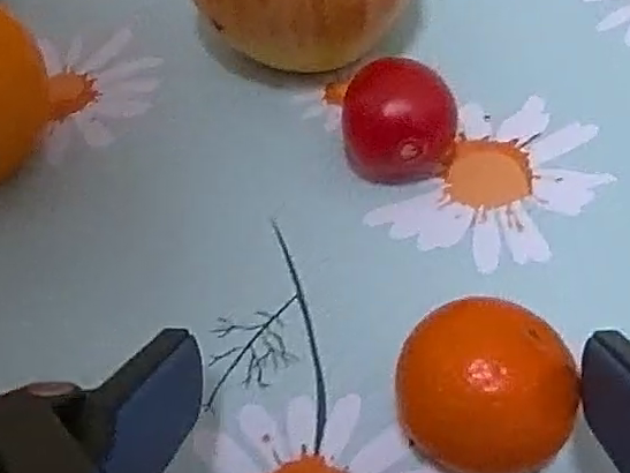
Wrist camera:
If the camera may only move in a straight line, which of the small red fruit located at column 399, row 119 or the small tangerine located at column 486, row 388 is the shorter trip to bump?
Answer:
the small tangerine
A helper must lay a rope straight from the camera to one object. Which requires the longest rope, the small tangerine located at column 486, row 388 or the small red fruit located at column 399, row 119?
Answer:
the small red fruit
